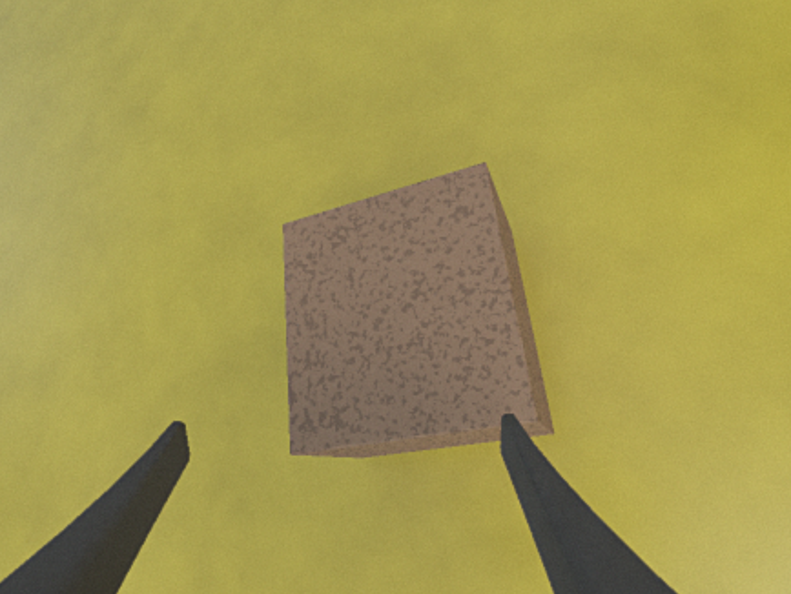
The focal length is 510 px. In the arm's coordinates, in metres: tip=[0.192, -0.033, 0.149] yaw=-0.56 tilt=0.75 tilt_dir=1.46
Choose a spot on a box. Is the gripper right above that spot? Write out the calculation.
Box: pixel (409, 323)
Spot straight below the gripper: (463, 450)
Offset right in the image: about -0.001 m
Offset up in the image: about 0.045 m
Image right, in the arm's axes = (cos(yaw), sin(yaw)) = (cos(-0.56), sin(-0.56)) = (0.847, -0.531)
Image up, in the arm's axes = (-sin(yaw), cos(yaw)) = (0.531, 0.847)
Move = offset right * image right + offset up * image up = -0.001 * (0.847, -0.531) + 0.045 * (0.531, 0.847) = (0.023, 0.039) m
New position = tip + move = (0.192, -0.033) + (0.023, 0.039) = (0.215, 0.006) m
Distance to move = sqrt(0.023^2 + 0.039^2) = 0.045 m
Lined up (within 0.02 m)? 0.045 >= 0.02, so no
